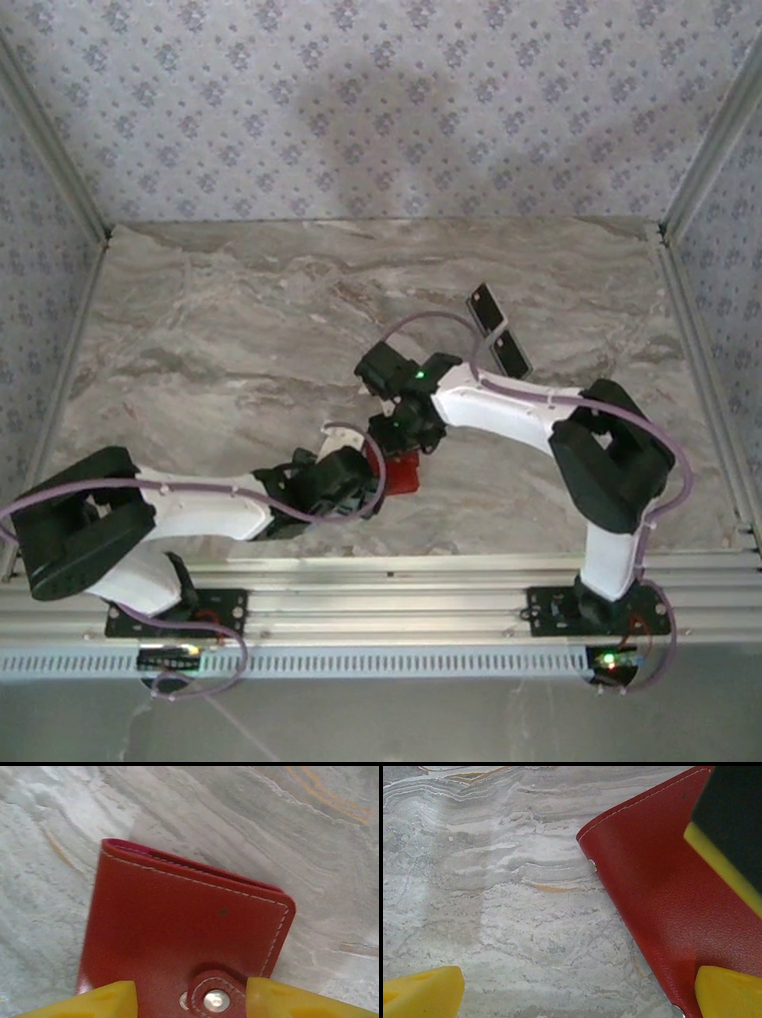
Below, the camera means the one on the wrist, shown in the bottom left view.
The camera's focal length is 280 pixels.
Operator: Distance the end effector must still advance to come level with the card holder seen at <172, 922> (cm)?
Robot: 1.7 cm.
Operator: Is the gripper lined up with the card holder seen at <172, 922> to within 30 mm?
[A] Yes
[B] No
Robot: [A] Yes
